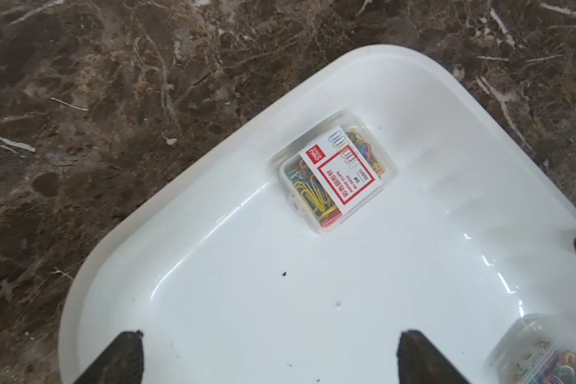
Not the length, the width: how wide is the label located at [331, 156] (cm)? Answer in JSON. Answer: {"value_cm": 3.4}
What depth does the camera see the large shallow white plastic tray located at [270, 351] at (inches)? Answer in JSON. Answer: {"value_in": 8.4}
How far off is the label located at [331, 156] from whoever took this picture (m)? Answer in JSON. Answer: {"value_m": 0.229}
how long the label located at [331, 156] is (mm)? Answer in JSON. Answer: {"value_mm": 49}
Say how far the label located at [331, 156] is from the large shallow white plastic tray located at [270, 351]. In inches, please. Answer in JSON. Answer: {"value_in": 4.8}
